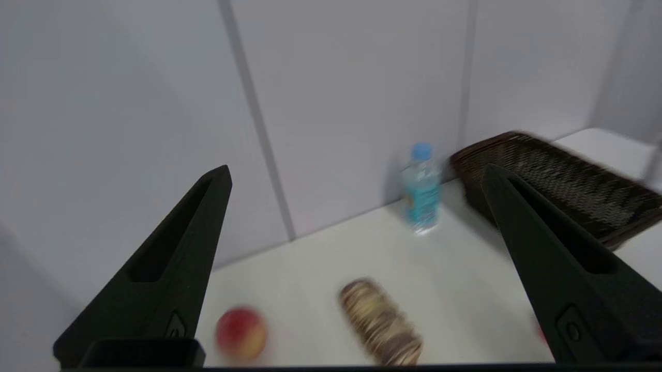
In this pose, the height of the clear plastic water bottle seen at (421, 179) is 171 millimeters.
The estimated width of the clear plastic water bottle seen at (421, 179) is 62 millimeters.
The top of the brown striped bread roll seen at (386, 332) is 43 millimeters above the table.
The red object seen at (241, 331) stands 68 millimeters high.
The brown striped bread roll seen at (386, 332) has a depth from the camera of 445 millimeters.
